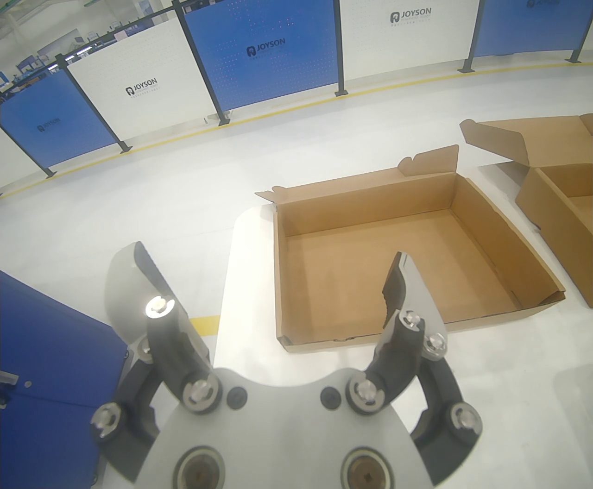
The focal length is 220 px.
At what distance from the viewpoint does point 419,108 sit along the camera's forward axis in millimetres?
2102

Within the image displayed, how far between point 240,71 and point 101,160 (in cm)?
235.5

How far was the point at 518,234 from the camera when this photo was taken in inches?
10.19

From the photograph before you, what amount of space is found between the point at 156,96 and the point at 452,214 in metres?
3.340

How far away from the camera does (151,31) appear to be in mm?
2063

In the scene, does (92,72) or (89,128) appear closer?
(92,72)

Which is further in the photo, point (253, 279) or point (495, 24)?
point (495, 24)

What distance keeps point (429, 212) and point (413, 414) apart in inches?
12.47

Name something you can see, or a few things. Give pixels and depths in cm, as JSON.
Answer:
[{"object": "white table", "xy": [463, 371], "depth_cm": 24.2}]

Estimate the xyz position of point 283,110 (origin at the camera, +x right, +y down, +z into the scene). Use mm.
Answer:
(-43, -1667, 2735)

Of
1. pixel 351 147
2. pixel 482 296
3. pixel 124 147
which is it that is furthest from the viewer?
pixel 124 147

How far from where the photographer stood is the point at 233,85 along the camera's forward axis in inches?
100.72

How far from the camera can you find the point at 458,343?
10.27 inches

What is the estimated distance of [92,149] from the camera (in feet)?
9.716

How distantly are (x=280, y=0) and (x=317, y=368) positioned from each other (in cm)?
299.4

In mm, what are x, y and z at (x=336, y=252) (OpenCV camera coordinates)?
(85, 15, 380)

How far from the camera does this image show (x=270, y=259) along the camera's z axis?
40.6cm

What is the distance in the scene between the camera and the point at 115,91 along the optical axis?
8.029ft
